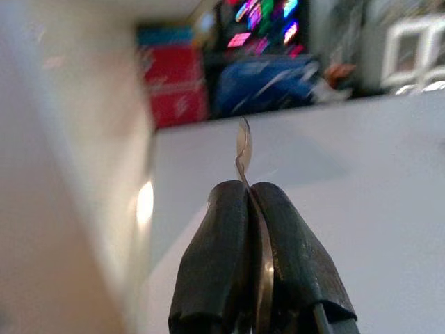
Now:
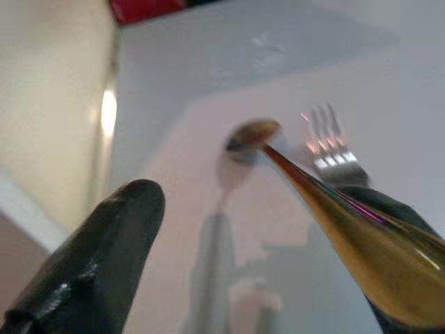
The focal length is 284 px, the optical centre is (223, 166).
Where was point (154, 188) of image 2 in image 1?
on the gripper
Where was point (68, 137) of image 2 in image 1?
[124, 217]
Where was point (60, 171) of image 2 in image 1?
[120, 239]
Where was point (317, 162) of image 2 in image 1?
hidden
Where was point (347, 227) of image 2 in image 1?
on the gripper
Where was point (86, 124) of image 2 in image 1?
[132, 208]
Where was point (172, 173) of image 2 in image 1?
hidden
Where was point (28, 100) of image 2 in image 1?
[111, 195]
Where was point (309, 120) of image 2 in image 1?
hidden
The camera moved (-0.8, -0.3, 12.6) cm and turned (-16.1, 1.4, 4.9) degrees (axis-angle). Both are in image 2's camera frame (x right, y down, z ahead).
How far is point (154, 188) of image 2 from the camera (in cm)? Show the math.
In image 1: it moves with the camera, so can't triangulate
Depth ≈ 9.6 cm
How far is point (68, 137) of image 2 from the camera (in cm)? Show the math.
In image 1: (124, 217)
Lens distortion: small
Without the rotation = (124, 217) rotated by (16.1, -1.4, -4.9) degrees = (119, 145)
Parallax in x = 119 - 68 = 51 px
Pixels from centre = 119 - 223 = -104 px
Depth = (focal length × move right - pixels from centre × move ahead) / parallax = (284 × (-0.8) - (-104) × 12.6) / 51 = (-227.2 - (-1310.4)) / 51 = 1083.2 / 51 = 21.2 cm
